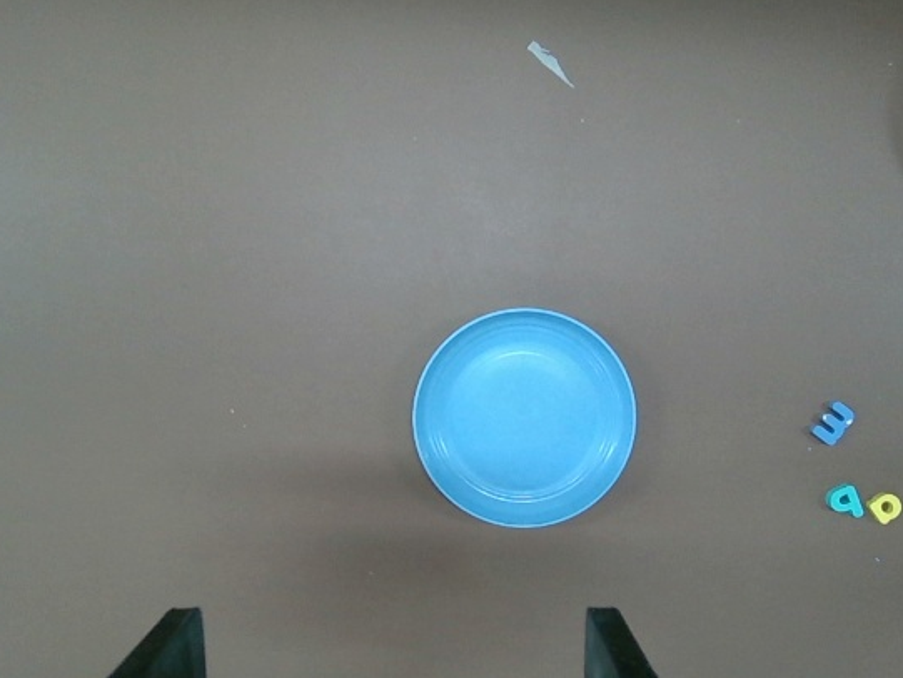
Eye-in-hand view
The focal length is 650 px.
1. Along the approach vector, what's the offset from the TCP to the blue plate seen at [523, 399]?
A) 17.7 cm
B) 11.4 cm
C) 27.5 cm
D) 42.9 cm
D
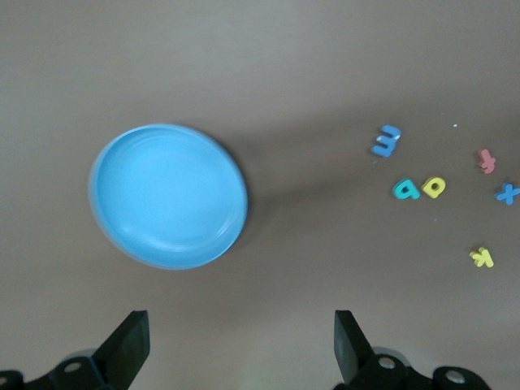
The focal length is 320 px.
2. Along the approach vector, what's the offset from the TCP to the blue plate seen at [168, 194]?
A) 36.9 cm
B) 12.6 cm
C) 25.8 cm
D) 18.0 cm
C
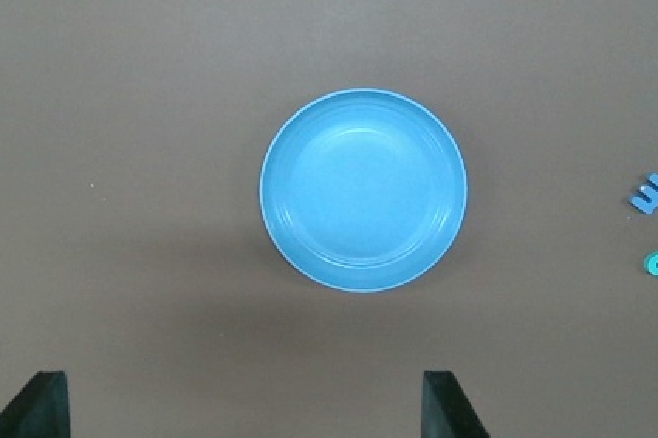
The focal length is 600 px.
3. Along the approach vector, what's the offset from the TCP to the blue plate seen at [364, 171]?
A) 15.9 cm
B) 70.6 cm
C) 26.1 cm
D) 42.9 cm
D
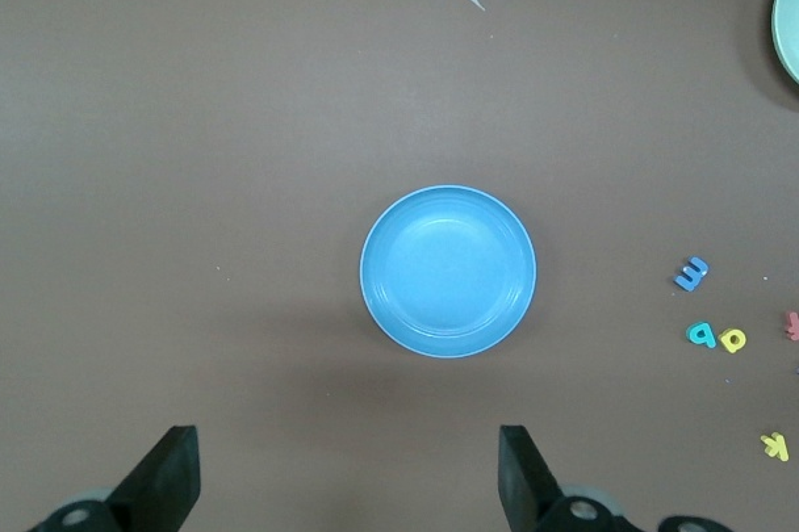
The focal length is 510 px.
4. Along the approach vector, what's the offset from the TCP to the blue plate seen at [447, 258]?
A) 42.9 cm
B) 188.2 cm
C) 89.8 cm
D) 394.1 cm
A
